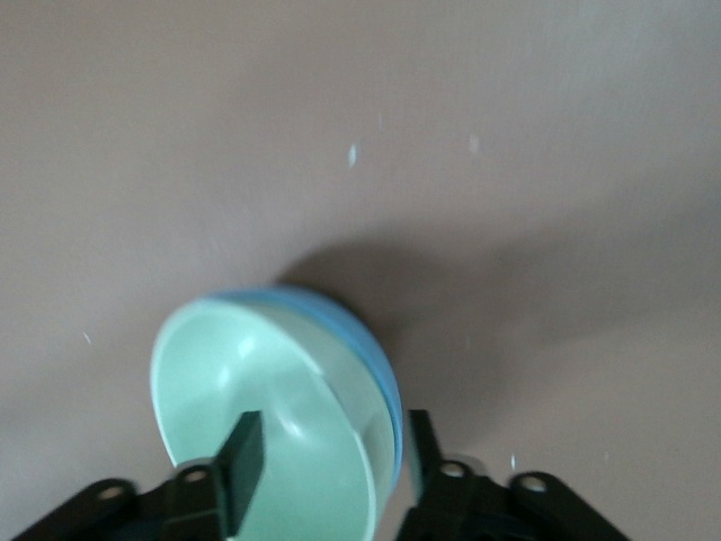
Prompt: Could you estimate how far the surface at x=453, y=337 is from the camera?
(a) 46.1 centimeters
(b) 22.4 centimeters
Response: (b) 22.4 centimeters

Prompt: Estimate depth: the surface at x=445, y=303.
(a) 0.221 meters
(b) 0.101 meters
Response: (a) 0.221 meters

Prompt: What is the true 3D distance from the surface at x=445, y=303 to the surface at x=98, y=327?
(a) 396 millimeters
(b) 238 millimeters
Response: (b) 238 millimeters

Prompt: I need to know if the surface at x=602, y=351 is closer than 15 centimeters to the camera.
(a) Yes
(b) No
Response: (b) No

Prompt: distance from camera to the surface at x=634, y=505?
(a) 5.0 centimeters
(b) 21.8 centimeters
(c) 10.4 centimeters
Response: (b) 21.8 centimeters

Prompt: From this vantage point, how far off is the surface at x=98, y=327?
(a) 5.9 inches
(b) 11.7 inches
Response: (b) 11.7 inches

